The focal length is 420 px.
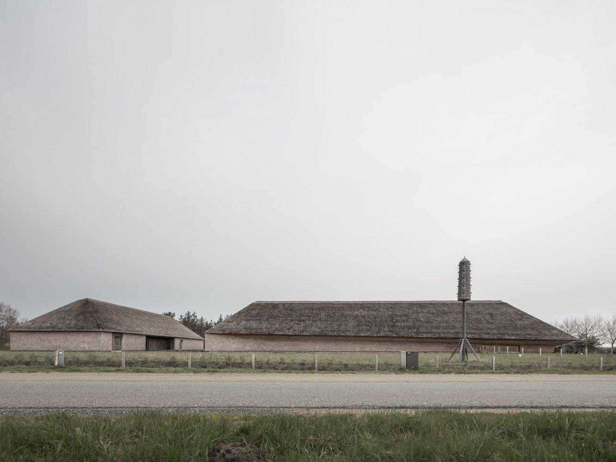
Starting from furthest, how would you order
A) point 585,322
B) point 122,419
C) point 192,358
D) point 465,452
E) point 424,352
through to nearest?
point 585,322
point 424,352
point 192,358
point 122,419
point 465,452

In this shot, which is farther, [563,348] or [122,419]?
[563,348]

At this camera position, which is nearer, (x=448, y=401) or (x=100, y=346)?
(x=448, y=401)

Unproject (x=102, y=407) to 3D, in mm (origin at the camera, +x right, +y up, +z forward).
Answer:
(-3624, -3115, 7420)

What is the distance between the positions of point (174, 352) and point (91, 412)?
29182mm

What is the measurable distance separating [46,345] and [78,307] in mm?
4790

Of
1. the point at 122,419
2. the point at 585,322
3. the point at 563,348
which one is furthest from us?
the point at 585,322

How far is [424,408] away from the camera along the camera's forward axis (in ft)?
23.0

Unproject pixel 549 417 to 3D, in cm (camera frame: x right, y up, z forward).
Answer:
(327, -253, 577)

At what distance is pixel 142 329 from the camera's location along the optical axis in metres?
49.6

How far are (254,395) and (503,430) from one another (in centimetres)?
542

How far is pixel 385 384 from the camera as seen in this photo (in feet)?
40.3

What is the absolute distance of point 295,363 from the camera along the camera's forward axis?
20.2 meters

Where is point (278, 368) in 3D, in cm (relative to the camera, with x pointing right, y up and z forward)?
(-132, -624, 1914)

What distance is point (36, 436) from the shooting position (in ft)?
15.4

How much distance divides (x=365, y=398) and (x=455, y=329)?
116 ft

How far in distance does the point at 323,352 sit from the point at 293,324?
7.31 m

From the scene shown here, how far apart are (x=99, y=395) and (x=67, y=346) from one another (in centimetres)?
3725

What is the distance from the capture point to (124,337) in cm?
4479

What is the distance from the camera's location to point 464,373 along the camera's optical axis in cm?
1817

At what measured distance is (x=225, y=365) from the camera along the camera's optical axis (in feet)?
65.2

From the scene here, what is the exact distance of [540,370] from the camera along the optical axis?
65.8ft

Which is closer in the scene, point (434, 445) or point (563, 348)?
point (434, 445)
